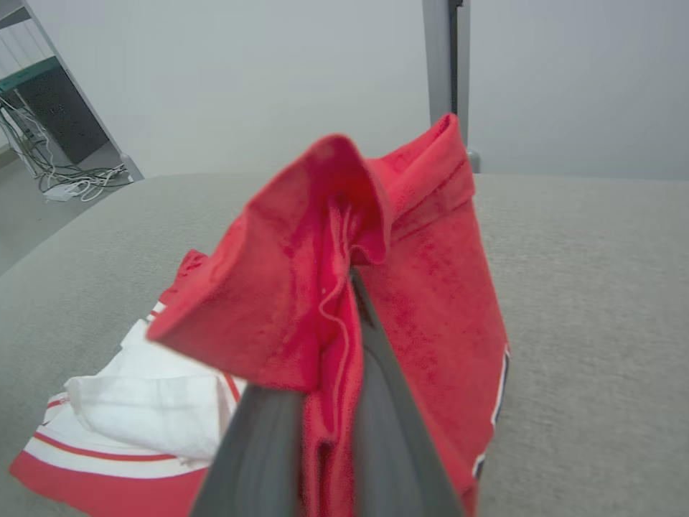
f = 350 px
How far is the surface at 179,184 from where the picture was taken, in cm?

About 53.8 cm

From the camera, how far is the surface at 206,71, in cm?

About 76.7 cm

In this picture, how far from the camera is the surface at 60,434, in cm?

About 22.2 cm

Do you think the surface at 618,182 or the surface at 678,294 is closer to the camera?

The surface at 678,294

Estimate the distance that separates the surface at 678,294 and the surface at 206,71. (in cm)

About 87.5 cm

